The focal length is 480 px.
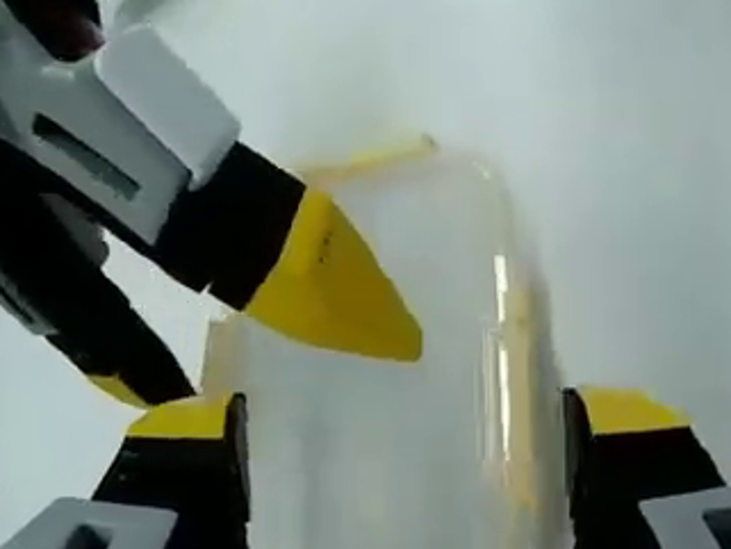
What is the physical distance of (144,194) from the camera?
0.281ft

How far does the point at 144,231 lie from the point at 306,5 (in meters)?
0.364

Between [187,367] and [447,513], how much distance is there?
0.571 ft

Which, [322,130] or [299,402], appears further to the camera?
[322,130]

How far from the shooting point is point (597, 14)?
23.3 cm

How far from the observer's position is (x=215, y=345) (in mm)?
276

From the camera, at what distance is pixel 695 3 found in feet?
0.664

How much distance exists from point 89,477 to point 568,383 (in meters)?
0.315

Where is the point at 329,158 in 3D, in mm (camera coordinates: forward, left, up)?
(289, 23, 70)

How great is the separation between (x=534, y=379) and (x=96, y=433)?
29.3 cm

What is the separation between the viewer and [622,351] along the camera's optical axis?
0.176 meters

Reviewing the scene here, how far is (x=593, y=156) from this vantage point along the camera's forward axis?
0.210 m

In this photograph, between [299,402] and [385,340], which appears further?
[299,402]

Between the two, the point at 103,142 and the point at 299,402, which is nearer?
the point at 103,142

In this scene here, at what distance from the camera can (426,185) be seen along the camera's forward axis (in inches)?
9.79

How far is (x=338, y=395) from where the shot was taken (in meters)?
0.230

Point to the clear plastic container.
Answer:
(399, 511)

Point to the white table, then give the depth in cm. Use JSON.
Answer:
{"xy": [615, 55], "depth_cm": 22.0}

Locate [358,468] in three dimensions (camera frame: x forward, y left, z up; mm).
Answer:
(210, 4, -90)
